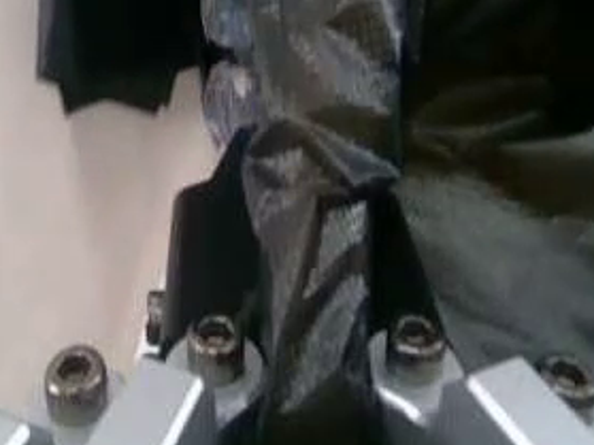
Question: Are the camera and the point at (45,162) separated by more than 900 mm? True or false?
Answer: false

Question: The point at (33,118): less than 900 mm from camera? True or false?
Answer: true

Question: What's the range from the camera to the point at (33,56) (millimeters)? Answer in a sentence.
Answer: The camera's distance to the point at (33,56) comes out to 347 mm.

Question: Where along the depth axis is the point at (107,290), counting from the camera (millimeters)? Answer in a sentence.
Answer: The camera sees the point at (107,290) at a depth of 390 mm.

